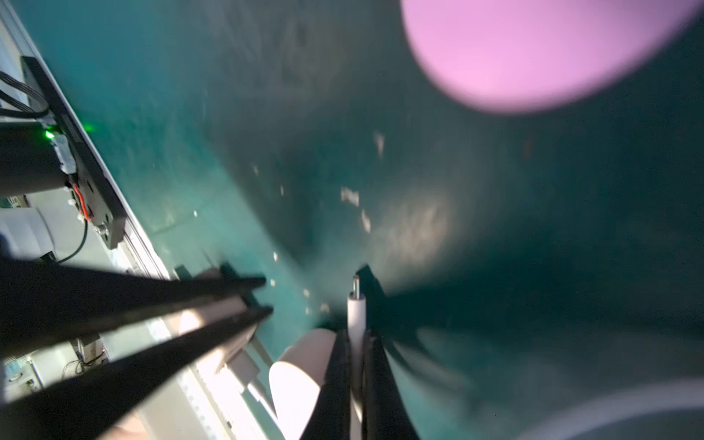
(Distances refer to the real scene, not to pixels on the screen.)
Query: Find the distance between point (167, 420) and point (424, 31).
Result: approximately 54.2 centimeters
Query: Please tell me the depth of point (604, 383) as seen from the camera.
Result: approximately 6.4 centimeters
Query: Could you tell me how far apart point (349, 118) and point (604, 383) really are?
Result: approximately 9.8 centimeters
